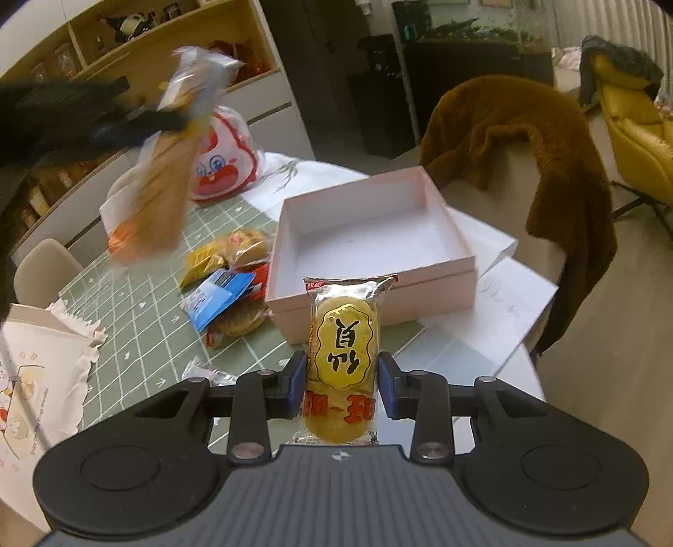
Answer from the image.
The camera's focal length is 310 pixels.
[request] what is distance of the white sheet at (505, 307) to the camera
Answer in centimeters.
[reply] 29.1
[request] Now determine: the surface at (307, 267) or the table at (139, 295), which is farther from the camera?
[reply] table at (139, 295)
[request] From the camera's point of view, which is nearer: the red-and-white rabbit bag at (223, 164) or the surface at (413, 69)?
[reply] red-and-white rabbit bag at (223, 164)
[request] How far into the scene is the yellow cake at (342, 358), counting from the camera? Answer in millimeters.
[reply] 119
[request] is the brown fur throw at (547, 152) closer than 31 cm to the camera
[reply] no
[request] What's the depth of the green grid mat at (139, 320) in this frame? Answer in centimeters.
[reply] 42.9
